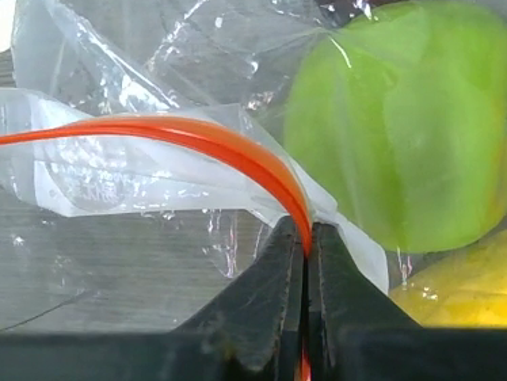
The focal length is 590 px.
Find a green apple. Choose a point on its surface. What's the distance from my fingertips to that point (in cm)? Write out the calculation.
Where the fingertips would meet: at (305, 237), depth ~ 14.9 cm
Green apple: at (408, 98), depth ~ 16.8 cm
Ahead = object depth - fingertip depth = 16.8 - 14.9 = 1.9 cm
Right of the fingertips ~ 2.9 cm
Down from the fingertips ~ -3.8 cm
Straight-line distance = sqrt(ahead**2 + right**2 + down**2) = sqrt(1.9**2 + 2.9**2 + (-3.8)**2) = 5.1 cm
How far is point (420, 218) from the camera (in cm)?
16.6
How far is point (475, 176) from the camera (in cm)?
16.3
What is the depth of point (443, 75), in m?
0.166
